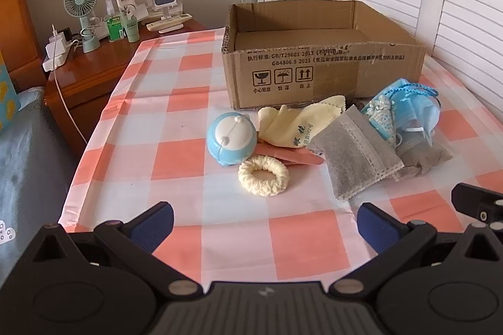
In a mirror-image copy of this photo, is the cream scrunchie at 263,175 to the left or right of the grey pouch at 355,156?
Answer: right
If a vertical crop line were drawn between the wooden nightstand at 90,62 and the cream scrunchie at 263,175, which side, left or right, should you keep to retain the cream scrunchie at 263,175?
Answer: right
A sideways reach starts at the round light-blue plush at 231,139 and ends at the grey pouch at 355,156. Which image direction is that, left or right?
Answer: right
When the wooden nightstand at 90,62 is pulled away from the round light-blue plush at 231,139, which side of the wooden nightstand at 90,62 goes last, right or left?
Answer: right
